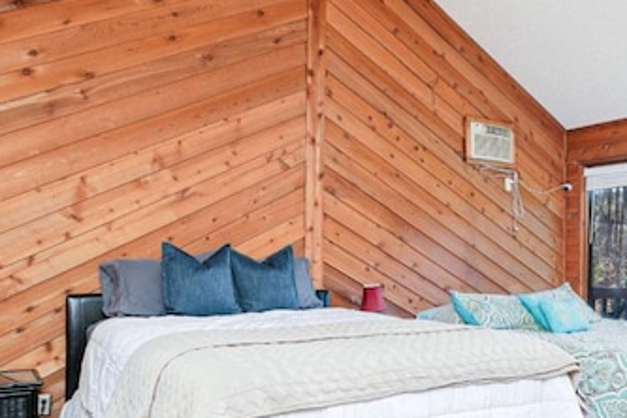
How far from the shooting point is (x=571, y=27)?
4334 millimetres

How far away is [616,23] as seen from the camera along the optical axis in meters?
4.09

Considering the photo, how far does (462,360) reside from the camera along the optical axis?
2.02 meters

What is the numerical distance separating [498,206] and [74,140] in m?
3.08

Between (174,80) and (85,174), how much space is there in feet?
2.43

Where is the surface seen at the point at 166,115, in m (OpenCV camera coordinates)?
(-0.81, -0.52, 3.82)

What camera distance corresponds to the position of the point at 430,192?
4690 millimetres

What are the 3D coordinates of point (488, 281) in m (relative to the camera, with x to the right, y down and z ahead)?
(1.40, 0.58, 4.93)

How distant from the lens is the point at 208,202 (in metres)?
3.91

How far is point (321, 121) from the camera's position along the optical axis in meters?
4.29

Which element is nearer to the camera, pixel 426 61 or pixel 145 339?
pixel 145 339

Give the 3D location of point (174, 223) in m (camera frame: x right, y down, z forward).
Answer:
(-0.78, 0.09, 3.80)

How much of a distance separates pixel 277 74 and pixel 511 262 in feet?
7.85

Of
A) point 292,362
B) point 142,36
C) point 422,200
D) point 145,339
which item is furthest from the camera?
point 422,200

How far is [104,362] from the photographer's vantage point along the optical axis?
8.86ft

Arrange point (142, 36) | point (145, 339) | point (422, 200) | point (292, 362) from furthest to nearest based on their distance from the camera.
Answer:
point (422, 200), point (142, 36), point (145, 339), point (292, 362)

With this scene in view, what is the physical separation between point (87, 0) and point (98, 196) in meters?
1.03

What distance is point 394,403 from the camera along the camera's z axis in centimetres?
187

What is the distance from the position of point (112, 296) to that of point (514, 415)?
2.12 metres

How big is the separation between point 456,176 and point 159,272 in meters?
2.42

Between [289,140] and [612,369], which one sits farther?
[289,140]

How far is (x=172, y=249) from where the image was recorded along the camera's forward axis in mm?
3397
